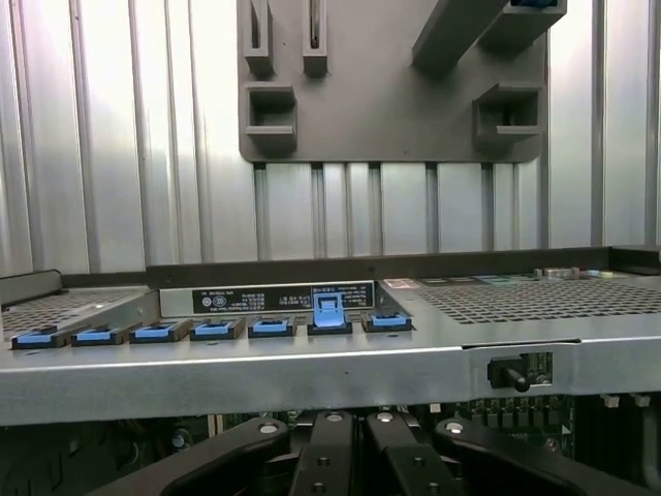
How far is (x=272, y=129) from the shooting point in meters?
0.24

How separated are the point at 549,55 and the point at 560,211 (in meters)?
0.11

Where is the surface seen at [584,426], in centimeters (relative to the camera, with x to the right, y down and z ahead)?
(17.4, 11.8, 27.4)

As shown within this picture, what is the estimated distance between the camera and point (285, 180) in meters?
0.28

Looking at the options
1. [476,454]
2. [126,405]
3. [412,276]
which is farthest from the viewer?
[412,276]

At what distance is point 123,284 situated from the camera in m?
0.28

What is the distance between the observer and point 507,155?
0.28m

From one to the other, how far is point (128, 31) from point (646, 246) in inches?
14.76

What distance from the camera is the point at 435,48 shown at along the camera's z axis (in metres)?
0.24

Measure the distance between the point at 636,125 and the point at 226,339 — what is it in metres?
0.32

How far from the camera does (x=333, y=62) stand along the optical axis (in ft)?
0.90

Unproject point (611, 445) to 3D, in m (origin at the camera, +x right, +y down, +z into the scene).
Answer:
(0.193, 0.132, 0.275)

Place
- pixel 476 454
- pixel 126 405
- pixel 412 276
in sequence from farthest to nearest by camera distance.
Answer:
pixel 412 276 > pixel 126 405 > pixel 476 454

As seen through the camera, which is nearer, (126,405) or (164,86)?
(126,405)

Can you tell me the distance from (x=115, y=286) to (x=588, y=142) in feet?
1.13

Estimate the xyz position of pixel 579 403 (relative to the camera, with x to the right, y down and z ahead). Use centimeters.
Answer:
(17.0, 10.2, 27.3)

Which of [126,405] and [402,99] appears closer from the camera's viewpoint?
[126,405]

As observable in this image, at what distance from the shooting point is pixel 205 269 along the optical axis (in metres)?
0.27

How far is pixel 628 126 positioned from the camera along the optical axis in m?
0.28

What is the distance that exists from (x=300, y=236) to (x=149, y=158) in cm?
11.7

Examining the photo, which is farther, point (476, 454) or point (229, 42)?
point (229, 42)

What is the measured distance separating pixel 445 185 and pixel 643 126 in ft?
0.48

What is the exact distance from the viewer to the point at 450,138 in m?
0.28
